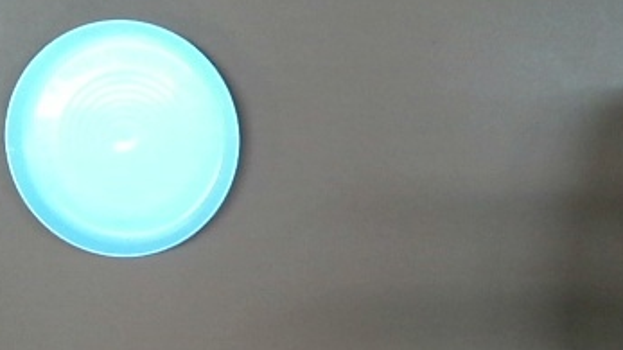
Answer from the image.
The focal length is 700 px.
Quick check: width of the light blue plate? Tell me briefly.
7.3 inches
